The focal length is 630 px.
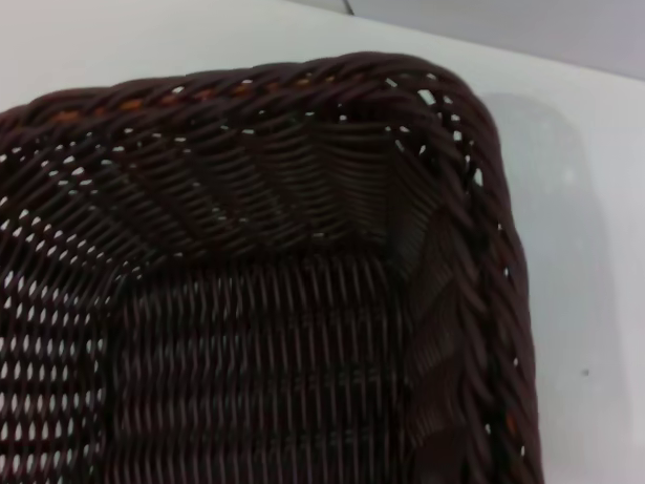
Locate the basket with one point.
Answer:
(298, 202)

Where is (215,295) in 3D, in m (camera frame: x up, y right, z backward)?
(-0.024, -0.048, -0.286)

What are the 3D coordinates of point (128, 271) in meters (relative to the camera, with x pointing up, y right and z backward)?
(-0.014, -0.090, -0.297)

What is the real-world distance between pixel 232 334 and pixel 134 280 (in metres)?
0.06

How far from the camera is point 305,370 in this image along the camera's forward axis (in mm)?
266

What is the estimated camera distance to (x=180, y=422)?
0.27 metres

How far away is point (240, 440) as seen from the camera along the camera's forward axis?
0.868 feet

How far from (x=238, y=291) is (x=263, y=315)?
17mm

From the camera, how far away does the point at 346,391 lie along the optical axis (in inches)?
10.22

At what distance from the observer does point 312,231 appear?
0.28 meters

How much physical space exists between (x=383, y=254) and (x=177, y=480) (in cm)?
12.7

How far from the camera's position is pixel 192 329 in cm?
28.5

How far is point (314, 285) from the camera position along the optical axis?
276mm

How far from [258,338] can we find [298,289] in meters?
0.03

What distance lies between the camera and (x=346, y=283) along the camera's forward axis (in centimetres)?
27.2
